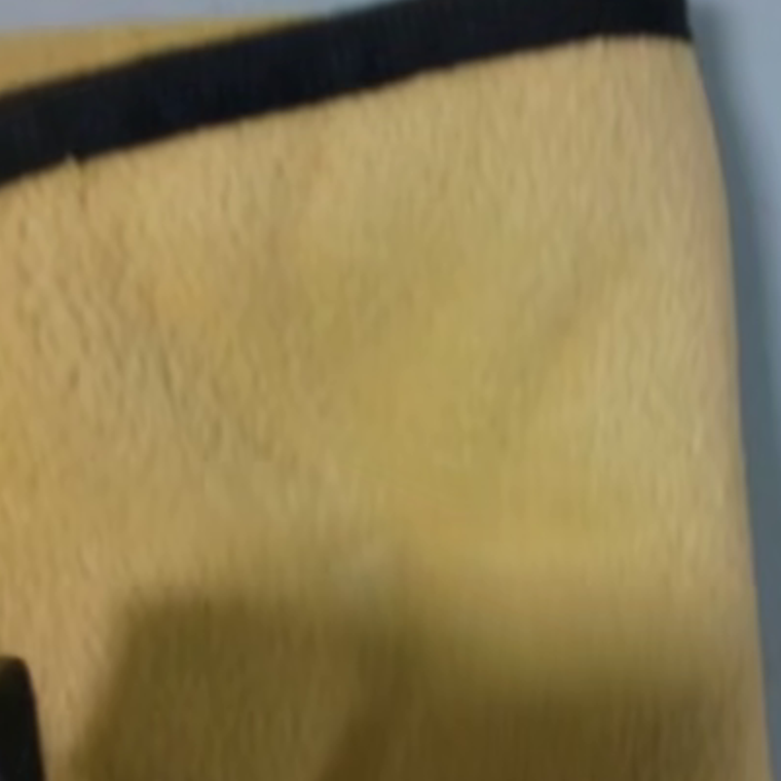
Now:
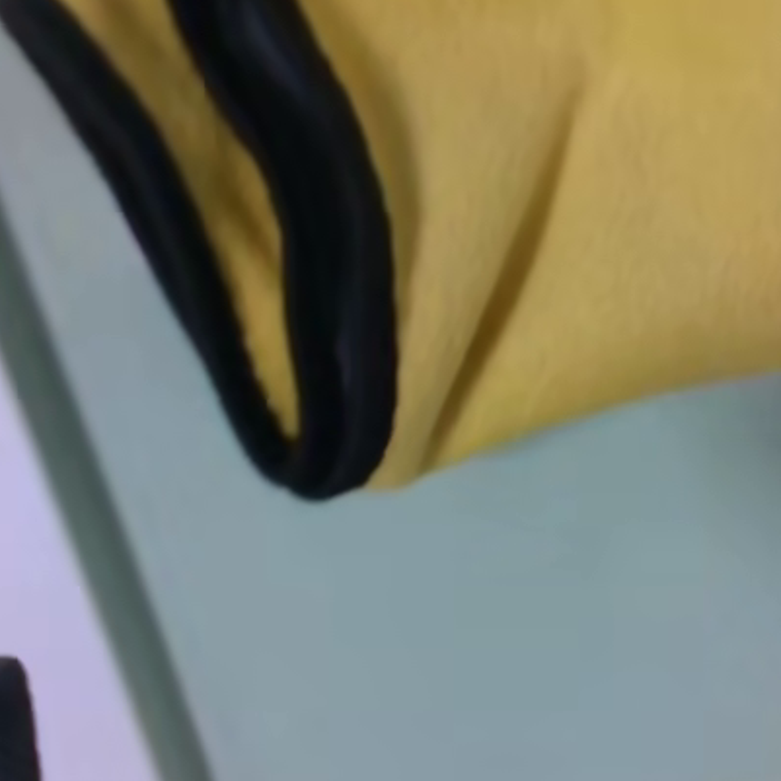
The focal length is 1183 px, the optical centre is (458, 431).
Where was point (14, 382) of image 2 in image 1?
out of view
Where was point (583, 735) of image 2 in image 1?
out of view
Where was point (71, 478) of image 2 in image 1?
out of view
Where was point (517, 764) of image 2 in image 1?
out of view
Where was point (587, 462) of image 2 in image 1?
out of view
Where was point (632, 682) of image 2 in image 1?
out of view
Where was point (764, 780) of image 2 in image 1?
out of view
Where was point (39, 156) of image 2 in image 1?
out of view
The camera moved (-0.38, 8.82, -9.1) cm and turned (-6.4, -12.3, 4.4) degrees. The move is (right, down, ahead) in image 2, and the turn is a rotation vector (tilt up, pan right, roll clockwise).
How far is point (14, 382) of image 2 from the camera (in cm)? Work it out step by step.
In image 1: out of view, so can't triangulate
Depth by eye ≈ 28.0 cm
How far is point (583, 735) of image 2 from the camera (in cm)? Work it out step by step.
In image 1: out of view, so can't triangulate
Depth by eye ≈ 30.8 cm
